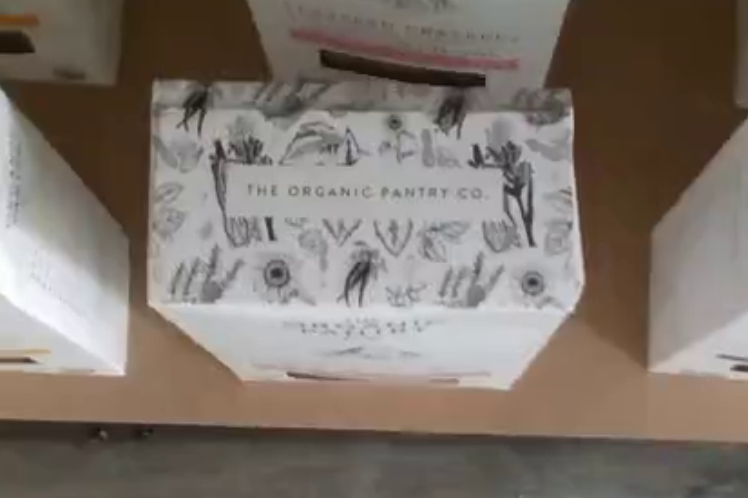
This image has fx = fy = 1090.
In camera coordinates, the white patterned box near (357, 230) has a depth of thirty centimetres.
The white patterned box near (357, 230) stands nineteen centimetres high.
